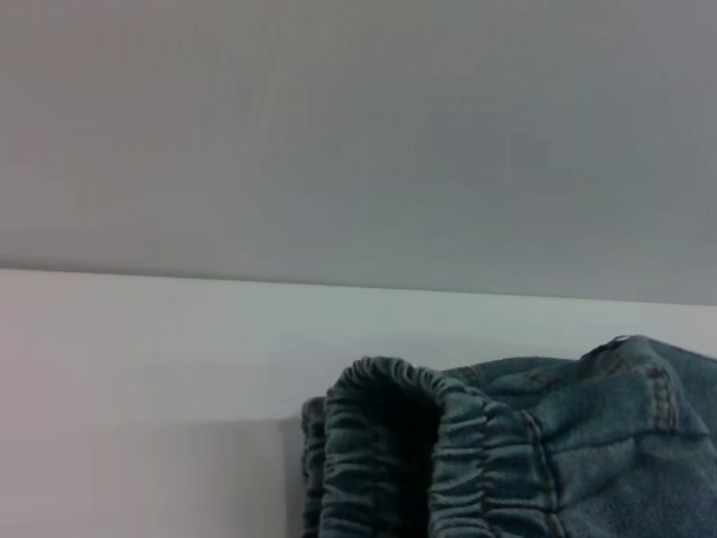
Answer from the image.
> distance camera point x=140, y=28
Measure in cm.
In camera coordinates, point x=140, y=28 has a depth of 24.9 cm.
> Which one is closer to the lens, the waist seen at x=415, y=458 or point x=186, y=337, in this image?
Between the waist seen at x=415, y=458 and point x=186, y=337, the lens is nearest to the waist seen at x=415, y=458.
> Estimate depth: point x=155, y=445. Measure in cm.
From the viewpoint of this photo, point x=155, y=445 is 25.8 cm away.
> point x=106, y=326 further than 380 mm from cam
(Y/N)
N
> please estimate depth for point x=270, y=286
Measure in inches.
Point x=270, y=286 has a depth from the camera of 13.7 in.
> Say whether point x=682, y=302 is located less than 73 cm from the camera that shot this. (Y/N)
Y
